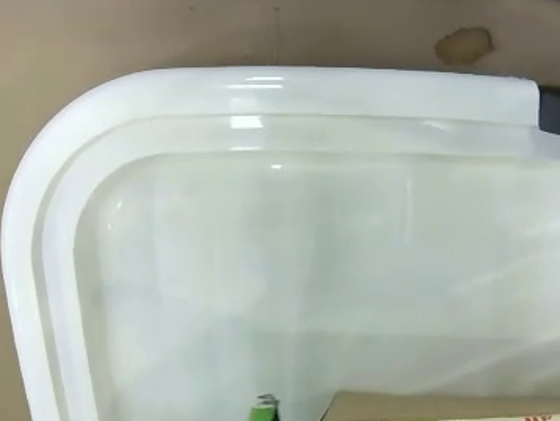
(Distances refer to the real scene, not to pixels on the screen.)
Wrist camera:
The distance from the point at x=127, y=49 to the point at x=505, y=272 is 12.1 centimeters.
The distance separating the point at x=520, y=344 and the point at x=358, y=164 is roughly 7.4 centimeters.
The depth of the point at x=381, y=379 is 16.0 centimeters.
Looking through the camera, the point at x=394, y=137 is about 12.8 centimeters away.
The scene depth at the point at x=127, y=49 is 14.5 centimeters.
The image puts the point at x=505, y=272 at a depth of 15.3 centimeters.
